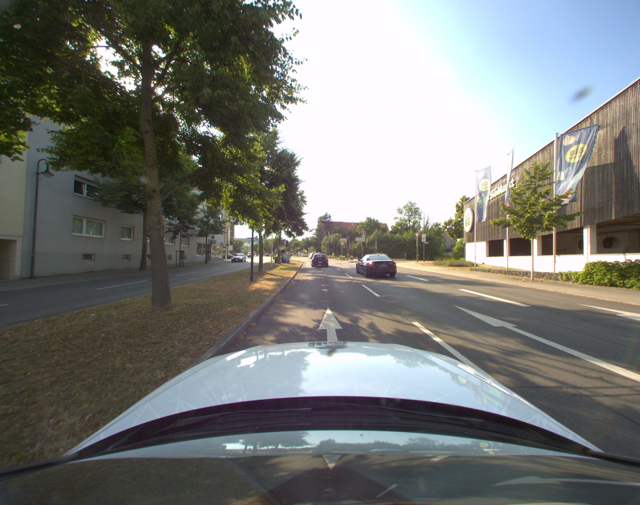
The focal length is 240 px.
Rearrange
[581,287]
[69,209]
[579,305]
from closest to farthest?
1. [579,305]
2. [581,287]
3. [69,209]

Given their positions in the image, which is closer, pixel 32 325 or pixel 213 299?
pixel 32 325

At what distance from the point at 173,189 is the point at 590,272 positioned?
52.5ft

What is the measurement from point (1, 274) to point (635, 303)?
27.5 meters

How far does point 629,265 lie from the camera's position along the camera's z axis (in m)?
9.12

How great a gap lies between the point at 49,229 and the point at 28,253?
5.91 ft

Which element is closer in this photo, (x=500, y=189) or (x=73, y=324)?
(x=73, y=324)

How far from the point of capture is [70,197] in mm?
16046

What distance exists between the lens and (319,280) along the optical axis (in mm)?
13067

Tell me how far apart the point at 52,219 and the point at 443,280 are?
2357 centimetres

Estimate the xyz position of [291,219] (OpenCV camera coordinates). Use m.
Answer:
(-2.27, -2.17, 16.66)

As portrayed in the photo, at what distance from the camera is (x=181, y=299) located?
24.4 feet

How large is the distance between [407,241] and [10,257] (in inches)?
2159

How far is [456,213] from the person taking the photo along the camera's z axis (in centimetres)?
3686

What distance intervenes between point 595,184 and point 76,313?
21.6 metres

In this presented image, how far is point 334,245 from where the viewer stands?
67.4 metres

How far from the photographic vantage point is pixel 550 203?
1158 cm

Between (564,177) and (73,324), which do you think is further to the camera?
(564,177)

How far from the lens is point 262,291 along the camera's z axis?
9.14 meters

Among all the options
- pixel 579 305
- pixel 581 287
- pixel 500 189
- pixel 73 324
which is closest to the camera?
pixel 73 324

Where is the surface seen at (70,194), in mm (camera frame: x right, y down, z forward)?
(-16984, -3753, 16005)

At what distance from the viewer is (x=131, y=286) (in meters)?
11.7

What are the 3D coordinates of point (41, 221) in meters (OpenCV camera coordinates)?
(-16.92, -1.72, 14.30)
